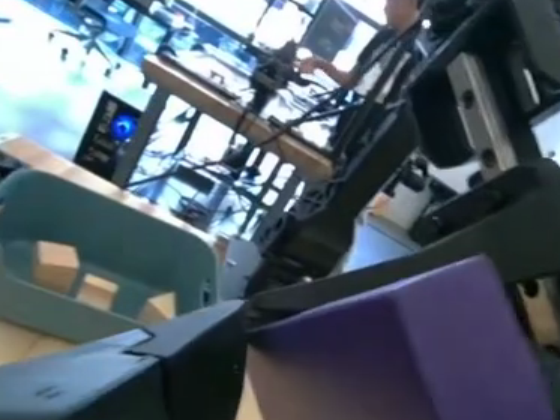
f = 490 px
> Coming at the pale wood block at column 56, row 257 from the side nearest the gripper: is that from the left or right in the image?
right
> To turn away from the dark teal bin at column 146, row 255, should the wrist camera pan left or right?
right
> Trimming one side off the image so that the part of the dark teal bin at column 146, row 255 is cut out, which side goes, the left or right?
left
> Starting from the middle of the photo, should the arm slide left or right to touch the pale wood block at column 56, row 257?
left
